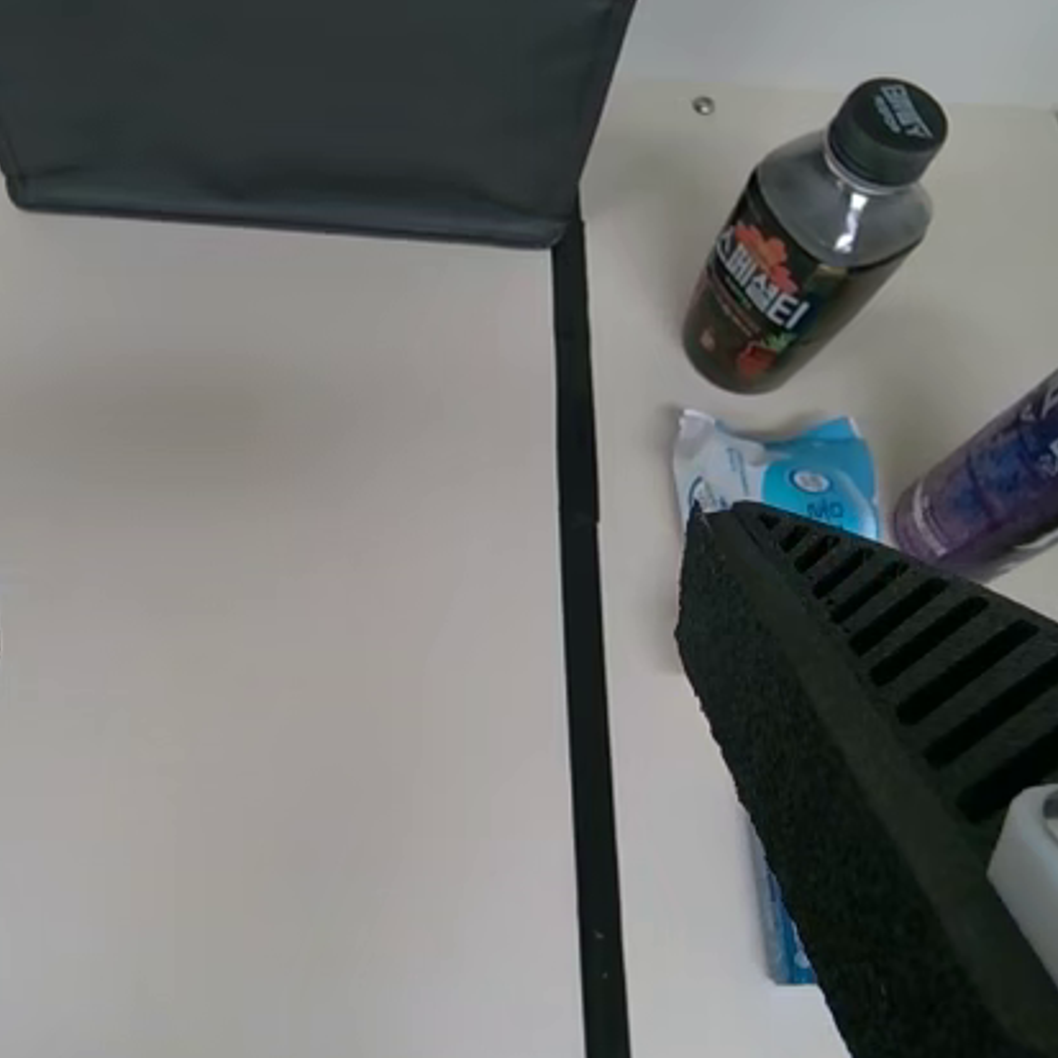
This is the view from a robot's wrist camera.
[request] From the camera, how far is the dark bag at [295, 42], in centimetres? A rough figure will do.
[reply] The camera is separated from the dark bag at [295, 42] by 43 centimetres.
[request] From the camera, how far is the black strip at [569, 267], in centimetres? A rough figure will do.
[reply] The camera is separated from the black strip at [569, 267] by 54 centimetres.
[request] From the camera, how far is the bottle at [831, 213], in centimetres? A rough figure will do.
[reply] The camera is separated from the bottle at [831, 213] by 40 centimetres.
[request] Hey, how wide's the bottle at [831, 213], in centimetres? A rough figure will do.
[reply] From the image, the width of the bottle at [831, 213] is estimated at 7 centimetres.
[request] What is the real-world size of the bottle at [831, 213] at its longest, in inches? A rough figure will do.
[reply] The actual length of the bottle at [831, 213] is close to 6 inches.
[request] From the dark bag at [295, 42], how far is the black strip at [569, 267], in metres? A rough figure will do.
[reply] The segment joining the dark bag at [295, 42] and the black strip at [569, 267] has a length of 0.19 metres.
